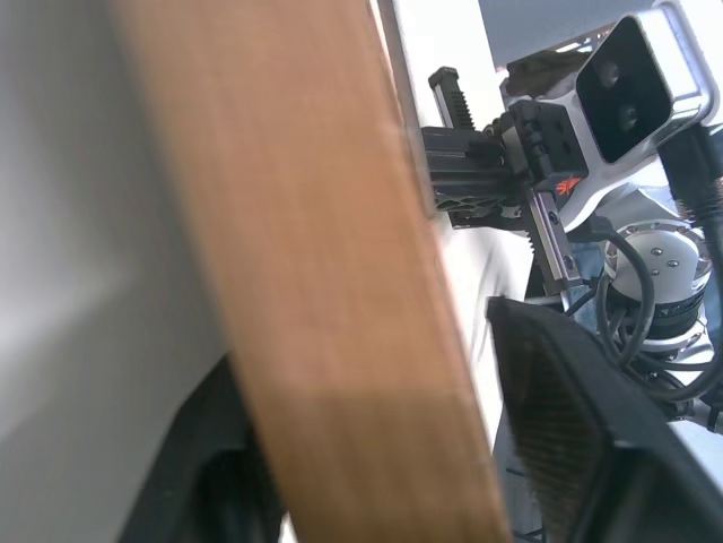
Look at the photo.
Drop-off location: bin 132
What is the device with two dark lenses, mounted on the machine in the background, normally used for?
It is normally used for capturing images.

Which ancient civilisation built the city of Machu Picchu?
Machu Picchu was built by the Inca civilisation.

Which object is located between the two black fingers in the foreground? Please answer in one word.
Block

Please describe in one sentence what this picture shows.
A wooden block is held between black gripper fingers in the foreground, while a white robotic arm with its own gripper and cables is visible in the background.

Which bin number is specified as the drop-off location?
The specified drop-off location is bin 132.

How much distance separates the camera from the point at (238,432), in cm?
6.1 cm

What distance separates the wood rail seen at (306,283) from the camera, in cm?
5.7 cm

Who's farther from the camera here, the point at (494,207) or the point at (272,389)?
The point at (494,207)

